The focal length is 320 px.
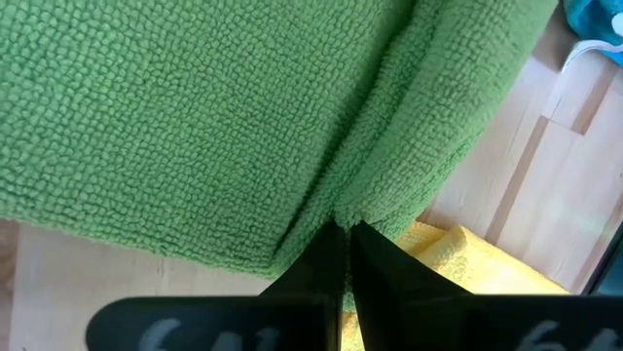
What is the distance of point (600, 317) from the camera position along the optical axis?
35 mm

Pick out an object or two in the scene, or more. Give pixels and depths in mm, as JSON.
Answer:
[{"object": "green towel", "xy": [340, 211], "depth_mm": 104}]

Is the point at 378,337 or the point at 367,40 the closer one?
the point at 378,337

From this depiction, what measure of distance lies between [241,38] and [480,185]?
0.114m

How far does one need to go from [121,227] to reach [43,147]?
0.026 m

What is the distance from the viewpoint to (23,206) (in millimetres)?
74

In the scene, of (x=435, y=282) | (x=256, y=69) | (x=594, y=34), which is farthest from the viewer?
(x=594, y=34)

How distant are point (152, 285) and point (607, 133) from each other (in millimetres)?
220

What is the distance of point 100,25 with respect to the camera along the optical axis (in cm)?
7.1

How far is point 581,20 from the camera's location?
12.3 cm

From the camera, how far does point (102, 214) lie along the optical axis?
0.083 m

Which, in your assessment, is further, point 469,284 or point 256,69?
point 469,284

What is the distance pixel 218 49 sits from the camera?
0.273ft

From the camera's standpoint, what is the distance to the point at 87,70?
7.3 cm

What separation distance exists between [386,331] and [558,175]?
147 mm

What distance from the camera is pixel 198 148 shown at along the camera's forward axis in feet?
0.291

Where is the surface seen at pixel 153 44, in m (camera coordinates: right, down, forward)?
(-0.039, -0.033, 0.076)

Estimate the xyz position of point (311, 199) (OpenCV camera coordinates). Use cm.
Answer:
(-0.1, 0.7, 10.5)
